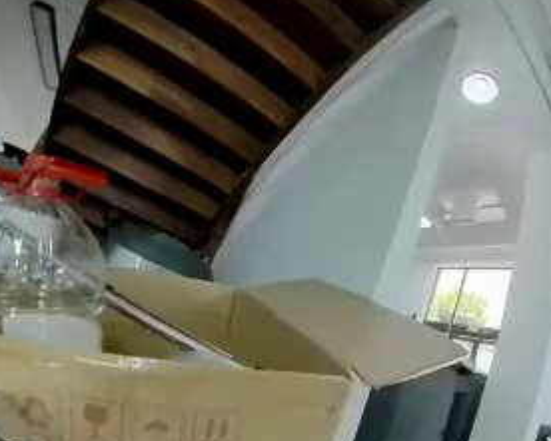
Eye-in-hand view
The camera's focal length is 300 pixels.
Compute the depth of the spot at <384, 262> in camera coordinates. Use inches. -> ~28.8 in
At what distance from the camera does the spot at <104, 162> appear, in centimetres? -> ~183.2 cm
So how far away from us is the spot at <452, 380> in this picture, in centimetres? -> ~91.6 cm
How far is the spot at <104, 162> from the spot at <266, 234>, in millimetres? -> ~1102 mm
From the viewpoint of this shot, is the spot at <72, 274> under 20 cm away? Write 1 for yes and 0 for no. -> 0
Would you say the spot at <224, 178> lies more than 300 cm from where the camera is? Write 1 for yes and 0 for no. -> 0
